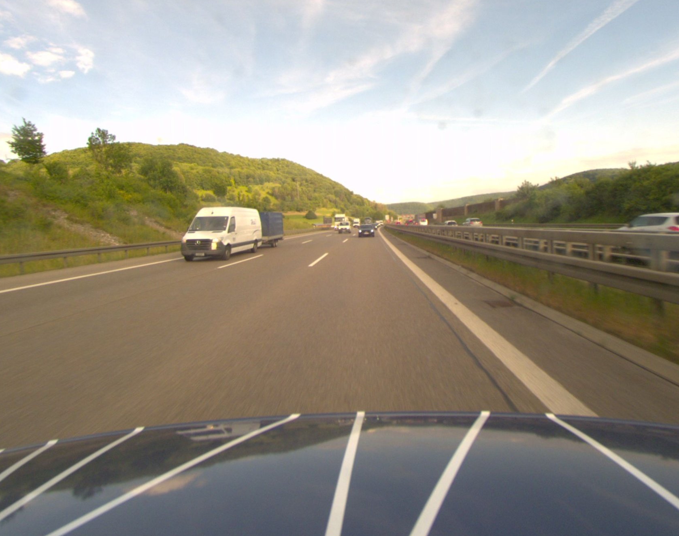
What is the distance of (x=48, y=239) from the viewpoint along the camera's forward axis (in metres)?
22.0

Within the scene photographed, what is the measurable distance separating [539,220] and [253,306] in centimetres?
5060

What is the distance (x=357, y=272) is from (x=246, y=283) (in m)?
3.57

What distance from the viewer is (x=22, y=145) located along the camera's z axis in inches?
1262

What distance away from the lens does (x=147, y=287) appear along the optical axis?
10850 millimetres

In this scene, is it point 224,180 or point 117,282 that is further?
point 224,180

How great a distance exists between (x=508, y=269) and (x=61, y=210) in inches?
1254

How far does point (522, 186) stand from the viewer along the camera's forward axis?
70.3m

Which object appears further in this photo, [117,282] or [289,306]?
[117,282]

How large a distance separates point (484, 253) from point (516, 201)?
6841 cm

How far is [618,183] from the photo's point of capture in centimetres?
3480

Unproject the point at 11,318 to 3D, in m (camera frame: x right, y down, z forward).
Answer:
(-6.36, 0.93, 7.77)

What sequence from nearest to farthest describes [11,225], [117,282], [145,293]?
[145,293], [117,282], [11,225]

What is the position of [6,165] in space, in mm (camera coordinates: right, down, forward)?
(-26019, -8167, 29976)

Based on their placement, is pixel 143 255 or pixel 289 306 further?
pixel 143 255

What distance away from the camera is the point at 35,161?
3316 cm

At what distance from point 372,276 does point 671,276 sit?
23.0 ft

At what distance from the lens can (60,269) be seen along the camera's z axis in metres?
17.9

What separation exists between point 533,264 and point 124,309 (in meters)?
8.38

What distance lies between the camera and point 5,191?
2696 cm

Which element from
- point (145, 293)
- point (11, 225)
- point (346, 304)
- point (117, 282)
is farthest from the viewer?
point (11, 225)

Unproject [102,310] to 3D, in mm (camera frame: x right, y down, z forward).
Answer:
(-4884, 837, 8147)

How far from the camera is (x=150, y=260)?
1942cm
